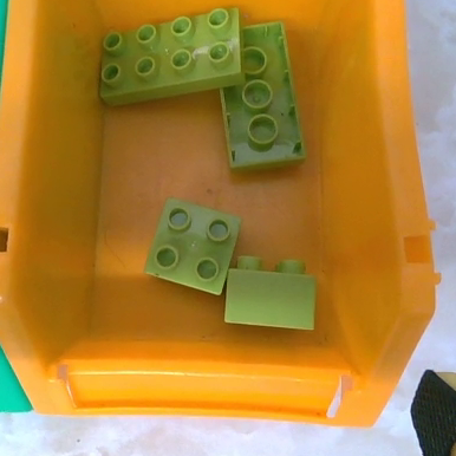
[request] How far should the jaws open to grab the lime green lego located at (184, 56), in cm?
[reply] I'd put it at 3.2 cm.
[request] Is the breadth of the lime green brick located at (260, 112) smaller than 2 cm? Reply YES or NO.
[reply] NO
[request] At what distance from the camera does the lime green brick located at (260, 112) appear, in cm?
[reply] Depth: 19.9 cm.
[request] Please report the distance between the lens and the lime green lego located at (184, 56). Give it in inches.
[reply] Looks like 7.7 in.
